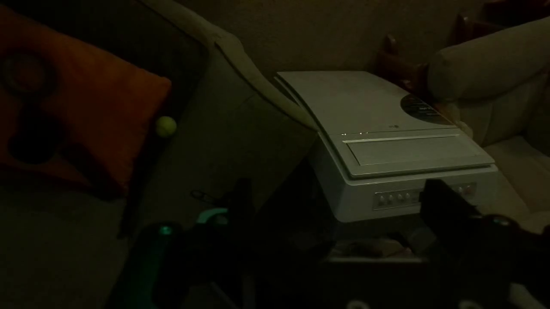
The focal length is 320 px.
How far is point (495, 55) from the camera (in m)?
1.074
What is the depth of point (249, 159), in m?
0.785
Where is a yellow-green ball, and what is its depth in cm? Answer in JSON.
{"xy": [166, 127], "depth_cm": 89.9}
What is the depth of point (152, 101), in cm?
82.5
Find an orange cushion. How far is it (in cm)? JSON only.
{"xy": [95, 98], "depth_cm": 74.6}
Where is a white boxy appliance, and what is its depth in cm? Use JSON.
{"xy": [386, 128], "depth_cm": 91.8}
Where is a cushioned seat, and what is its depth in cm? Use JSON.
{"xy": [494, 68], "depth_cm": 109.7}
